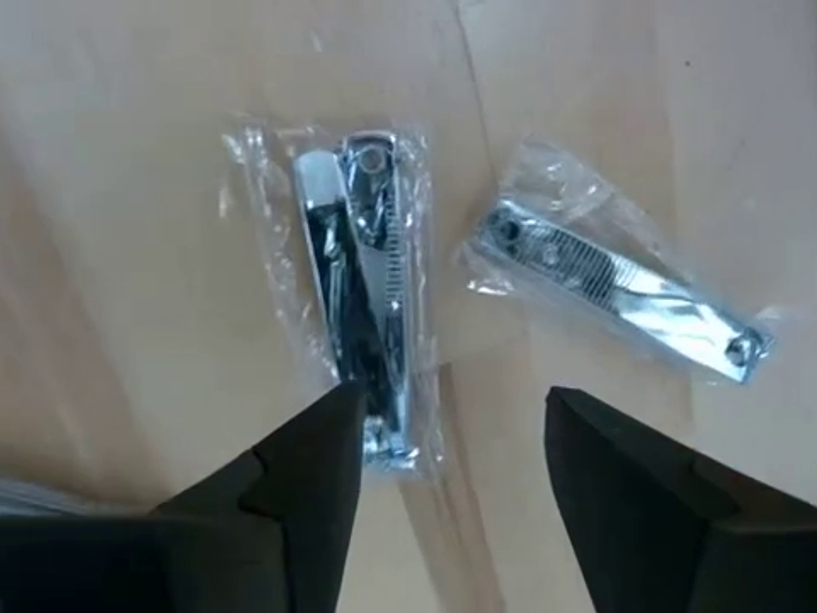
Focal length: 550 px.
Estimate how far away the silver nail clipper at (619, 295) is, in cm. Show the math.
Actual size ≈ 1.4 cm
Edge pixels: (609, 317), (635, 263)
Apparent size = √((635 − 609)² + (317 − 263)²) = 60 px
Distance = focal length × actual size ÷ apparent size = 550 × 1.4 ÷ 60 = 12.8 cm
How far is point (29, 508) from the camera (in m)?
0.123
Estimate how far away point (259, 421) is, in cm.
13.4
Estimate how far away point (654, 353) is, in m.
0.146
